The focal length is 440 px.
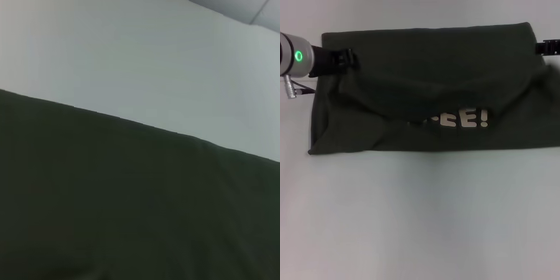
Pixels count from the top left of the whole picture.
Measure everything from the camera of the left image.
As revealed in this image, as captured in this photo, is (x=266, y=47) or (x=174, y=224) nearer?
(x=174, y=224)

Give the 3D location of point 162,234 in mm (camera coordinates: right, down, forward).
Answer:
(19, 81, 376)

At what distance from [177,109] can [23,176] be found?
0.230m

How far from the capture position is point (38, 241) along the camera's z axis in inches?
12.46

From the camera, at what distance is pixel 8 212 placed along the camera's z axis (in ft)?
1.053

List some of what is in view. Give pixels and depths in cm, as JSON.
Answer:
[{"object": "shirt", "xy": [142, 217], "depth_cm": 37.9}]

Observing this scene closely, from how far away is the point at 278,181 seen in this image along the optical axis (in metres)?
0.508

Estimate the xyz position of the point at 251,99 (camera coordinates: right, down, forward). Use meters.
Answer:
(0.154, -0.057, 0.621)

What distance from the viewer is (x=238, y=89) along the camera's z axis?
62.5 cm

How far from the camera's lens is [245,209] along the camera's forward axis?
450mm

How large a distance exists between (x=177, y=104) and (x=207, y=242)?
0.620ft

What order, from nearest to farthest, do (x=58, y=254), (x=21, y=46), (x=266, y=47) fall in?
1. (x=58, y=254)
2. (x=21, y=46)
3. (x=266, y=47)

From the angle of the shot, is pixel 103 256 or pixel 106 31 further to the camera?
pixel 106 31

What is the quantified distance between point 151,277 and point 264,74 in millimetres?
449

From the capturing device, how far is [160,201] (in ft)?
1.314

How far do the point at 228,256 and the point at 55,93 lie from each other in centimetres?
22.7

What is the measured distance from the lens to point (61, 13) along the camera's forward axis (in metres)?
0.547

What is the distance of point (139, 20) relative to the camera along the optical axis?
0.631 m
